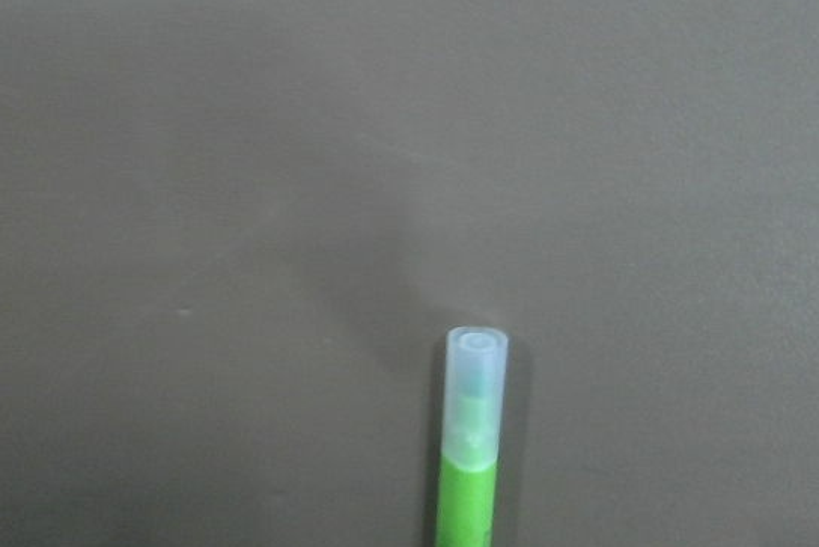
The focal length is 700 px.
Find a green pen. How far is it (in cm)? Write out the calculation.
Location: (474, 347)
Endpoints: (442, 444), (498, 448)
Span in the image = √((498 − 442)² + (448 − 444)²) = 56 px
Actual span ≈ 1.5 cm
Depth = focal length × actual span ÷ span in the image = 700 × 1.5 ÷ 56 = 18.8 cm
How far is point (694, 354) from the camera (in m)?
0.191
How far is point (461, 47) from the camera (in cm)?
17.0
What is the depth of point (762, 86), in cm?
16.9
